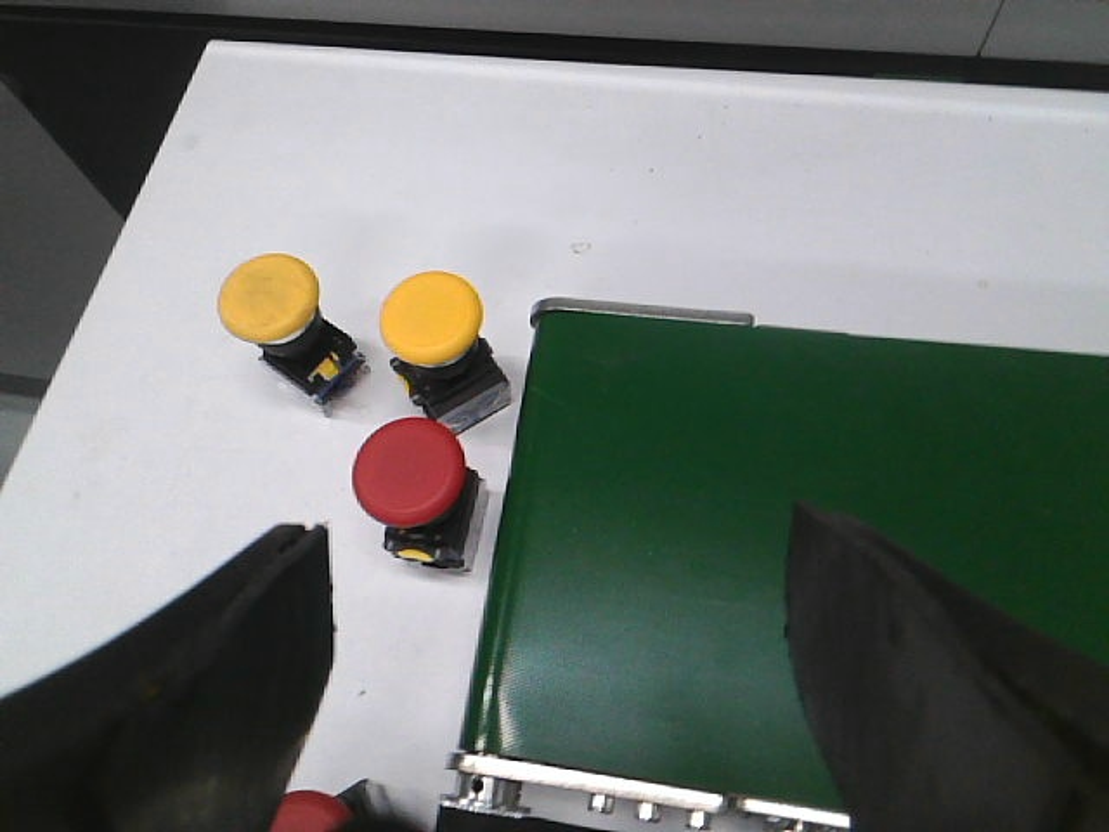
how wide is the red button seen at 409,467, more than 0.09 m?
No
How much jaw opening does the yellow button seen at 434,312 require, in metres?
0.037
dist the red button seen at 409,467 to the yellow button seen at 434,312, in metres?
0.059
